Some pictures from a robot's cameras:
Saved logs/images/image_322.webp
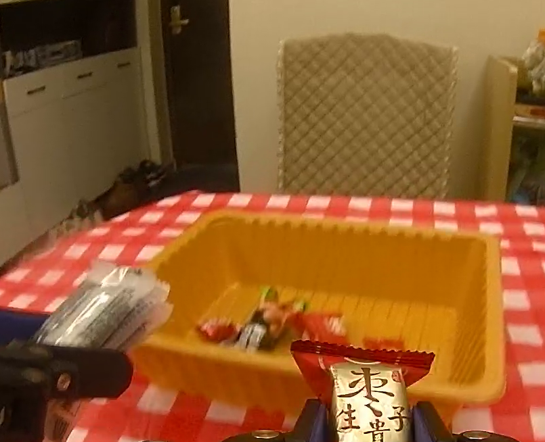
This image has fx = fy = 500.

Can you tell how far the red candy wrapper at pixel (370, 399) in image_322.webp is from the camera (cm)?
13 cm

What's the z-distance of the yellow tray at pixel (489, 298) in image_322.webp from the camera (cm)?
32 cm

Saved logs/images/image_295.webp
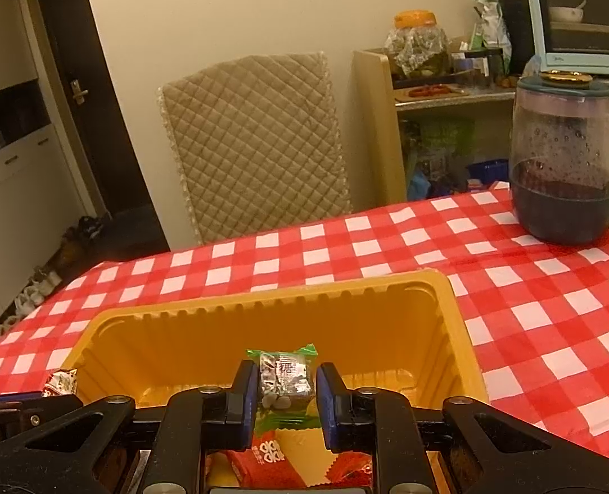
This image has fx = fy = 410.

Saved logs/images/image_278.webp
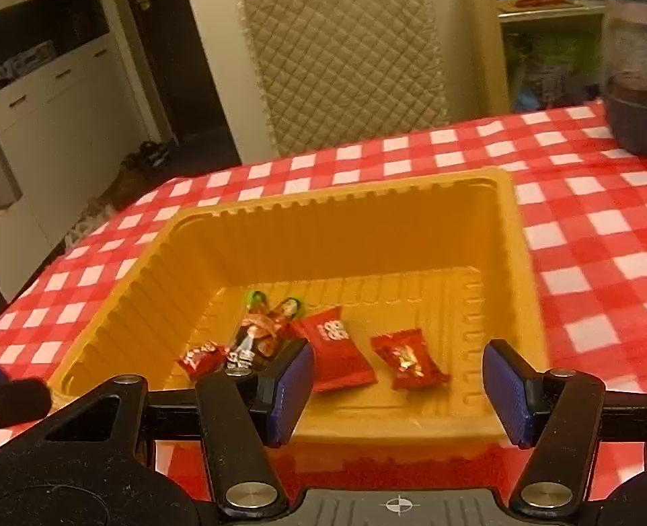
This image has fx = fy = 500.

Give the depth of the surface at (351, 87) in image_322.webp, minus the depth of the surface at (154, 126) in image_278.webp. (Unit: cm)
-191 cm

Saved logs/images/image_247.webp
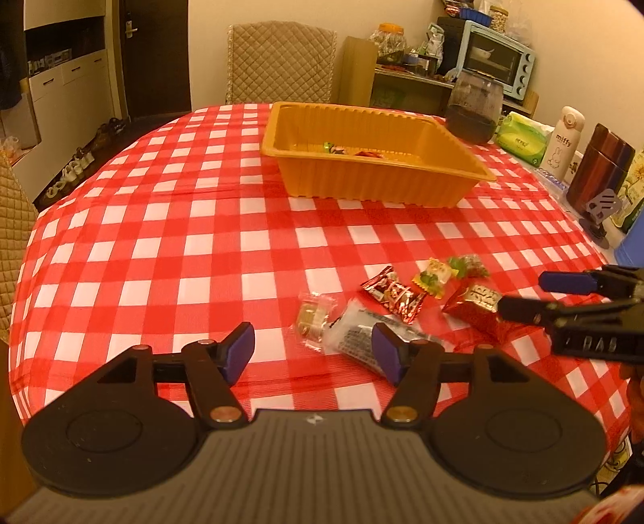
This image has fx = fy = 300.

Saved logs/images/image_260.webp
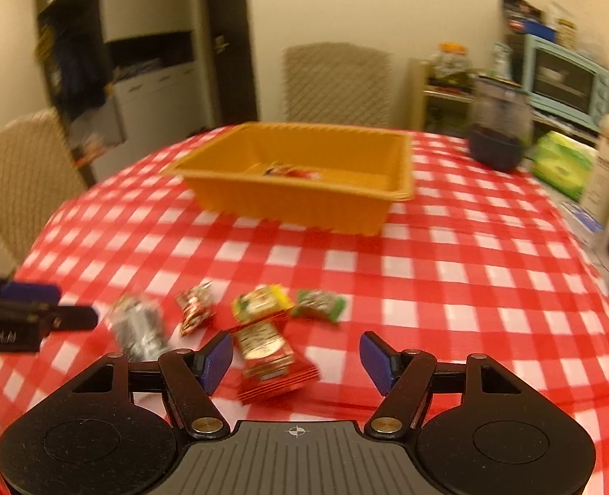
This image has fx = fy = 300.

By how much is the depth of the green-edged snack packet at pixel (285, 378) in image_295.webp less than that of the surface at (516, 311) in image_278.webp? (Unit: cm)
9 cm

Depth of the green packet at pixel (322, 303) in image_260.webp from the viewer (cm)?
23 cm

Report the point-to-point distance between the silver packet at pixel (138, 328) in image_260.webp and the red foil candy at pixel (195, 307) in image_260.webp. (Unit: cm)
5 cm

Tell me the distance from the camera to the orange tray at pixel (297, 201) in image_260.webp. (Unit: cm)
30 cm

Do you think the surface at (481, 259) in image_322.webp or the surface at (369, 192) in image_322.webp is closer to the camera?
The surface at (481, 259) in image_322.webp

